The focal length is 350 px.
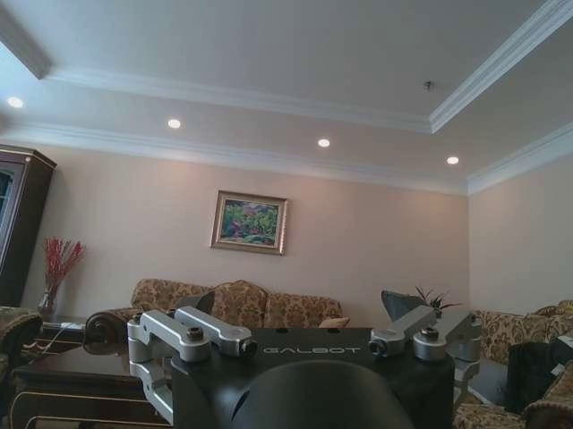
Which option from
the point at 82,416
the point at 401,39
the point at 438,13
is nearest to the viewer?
the point at 82,416

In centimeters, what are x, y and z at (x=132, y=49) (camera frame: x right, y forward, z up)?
(-113.7, 264.4, 127.8)

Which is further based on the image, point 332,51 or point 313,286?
point 313,286

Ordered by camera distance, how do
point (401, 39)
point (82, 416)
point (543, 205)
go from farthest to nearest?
1. point (543, 205)
2. point (401, 39)
3. point (82, 416)

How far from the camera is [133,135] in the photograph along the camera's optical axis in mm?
3901

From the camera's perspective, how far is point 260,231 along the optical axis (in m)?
3.88

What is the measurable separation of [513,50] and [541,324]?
1730 mm

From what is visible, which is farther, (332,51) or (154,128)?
(154,128)

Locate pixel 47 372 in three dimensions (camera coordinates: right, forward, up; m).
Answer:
(-1.023, 1.513, -0.680)

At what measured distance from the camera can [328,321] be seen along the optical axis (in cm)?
318.4

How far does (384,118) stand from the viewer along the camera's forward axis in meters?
3.20

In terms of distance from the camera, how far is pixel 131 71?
9.592ft

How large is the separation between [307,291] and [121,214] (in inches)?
85.60

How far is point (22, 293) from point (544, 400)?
419.3cm

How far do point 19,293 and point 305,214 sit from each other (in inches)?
118.98

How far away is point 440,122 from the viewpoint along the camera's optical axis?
308.7cm

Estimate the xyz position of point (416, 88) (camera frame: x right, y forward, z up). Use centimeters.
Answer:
(108.3, 280.7, 103.5)

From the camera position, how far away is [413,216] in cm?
411.1

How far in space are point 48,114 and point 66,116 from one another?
0.664ft

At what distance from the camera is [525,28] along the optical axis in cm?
209.4

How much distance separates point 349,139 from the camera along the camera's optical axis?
3.56 metres

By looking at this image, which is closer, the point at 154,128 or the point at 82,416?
the point at 82,416

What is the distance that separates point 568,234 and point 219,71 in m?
3.16
